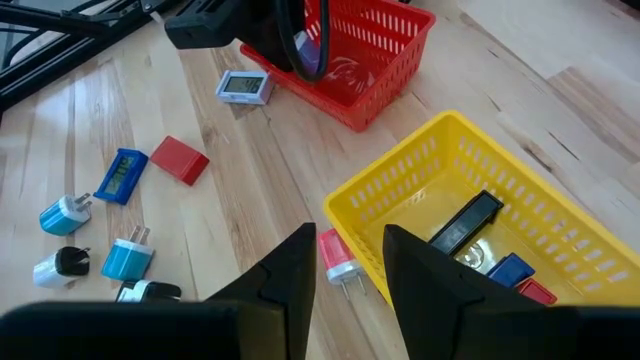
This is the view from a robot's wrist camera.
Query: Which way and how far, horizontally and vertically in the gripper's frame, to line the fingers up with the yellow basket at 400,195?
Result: 5 cm to the right, 4 cm down
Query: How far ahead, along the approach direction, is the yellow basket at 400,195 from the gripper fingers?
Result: ~14 cm
